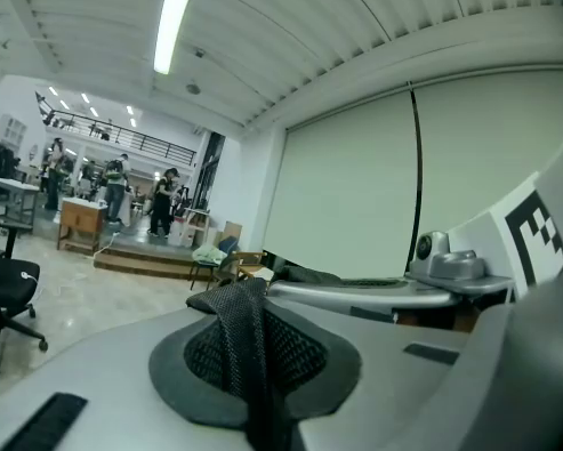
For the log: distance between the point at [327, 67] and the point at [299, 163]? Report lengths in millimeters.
1155
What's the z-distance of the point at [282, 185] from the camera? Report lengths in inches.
89.4
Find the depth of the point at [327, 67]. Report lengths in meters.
1.435
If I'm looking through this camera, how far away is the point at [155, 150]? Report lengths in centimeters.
403.2
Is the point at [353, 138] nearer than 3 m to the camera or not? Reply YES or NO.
YES
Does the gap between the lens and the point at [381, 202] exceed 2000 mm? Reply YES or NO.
NO
